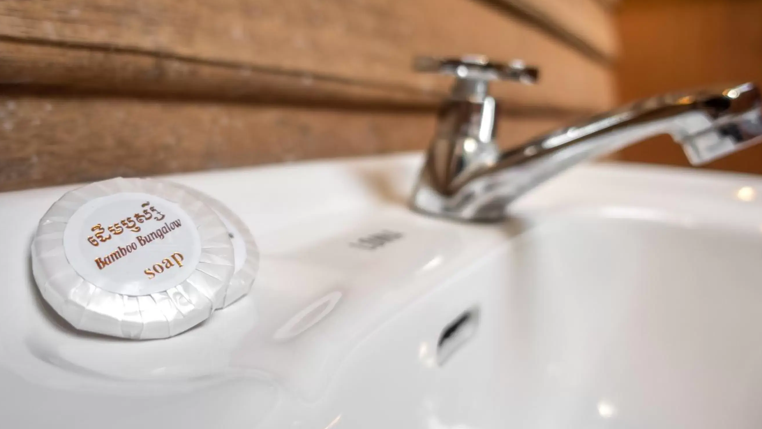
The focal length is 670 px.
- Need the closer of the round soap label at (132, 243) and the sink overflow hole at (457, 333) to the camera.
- the round soap label
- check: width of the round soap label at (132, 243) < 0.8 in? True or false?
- false
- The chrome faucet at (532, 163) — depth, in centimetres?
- about 24.8 cm
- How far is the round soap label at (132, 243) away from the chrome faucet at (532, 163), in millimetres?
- about 150 mm
